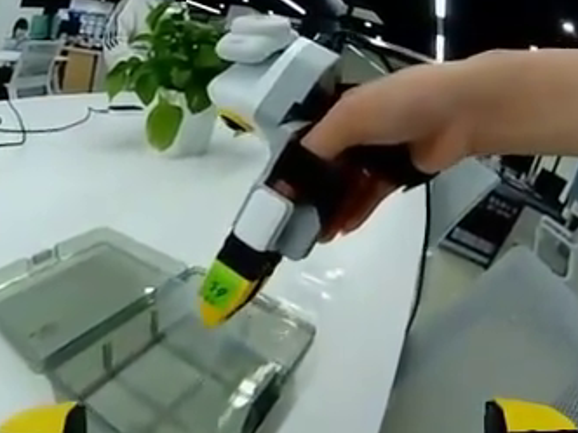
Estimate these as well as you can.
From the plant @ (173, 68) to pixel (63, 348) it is 572 mm.
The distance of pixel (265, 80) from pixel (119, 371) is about 219 mm.
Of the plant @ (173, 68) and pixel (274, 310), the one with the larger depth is the plant @ (173, 68).
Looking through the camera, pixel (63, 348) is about 182 mm away.
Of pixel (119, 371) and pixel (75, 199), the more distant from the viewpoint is pixel (75, 199).
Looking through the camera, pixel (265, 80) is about 202 mm away.
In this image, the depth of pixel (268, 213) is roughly 192 mm.
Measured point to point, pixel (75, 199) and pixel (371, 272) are 420 mm apart.
